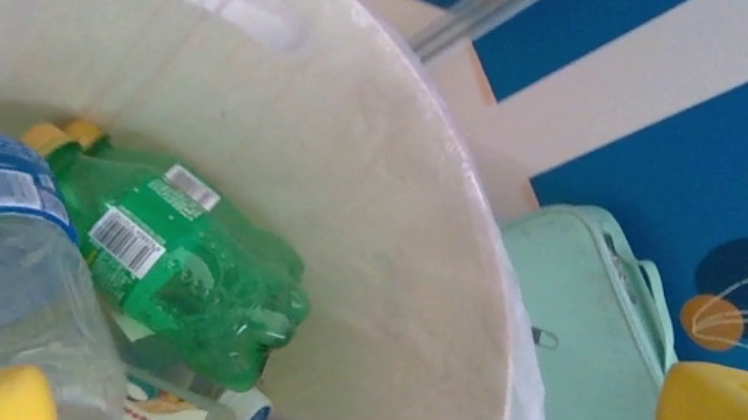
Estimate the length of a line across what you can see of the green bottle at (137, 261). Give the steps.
Real size ≈ 6.2 cm
Opposite edges: (107, 298), (191, 196)
Size in pixels = √((191 − 107)² + (298 − 196)²) = 132 px
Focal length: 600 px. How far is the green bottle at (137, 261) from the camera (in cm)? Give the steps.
Depth = focal length × real size ÷ size in pixels = 600 × 6.2 ÷ 132 = 28.2 cm
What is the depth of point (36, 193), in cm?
21.5
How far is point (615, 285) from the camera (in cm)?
59.0
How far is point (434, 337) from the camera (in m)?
0.300
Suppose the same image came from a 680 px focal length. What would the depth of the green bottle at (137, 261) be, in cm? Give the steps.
Depth = focal length × real size ÷ size in pixels = 680 × 6.2 ÷ 132 = 31.9 cm
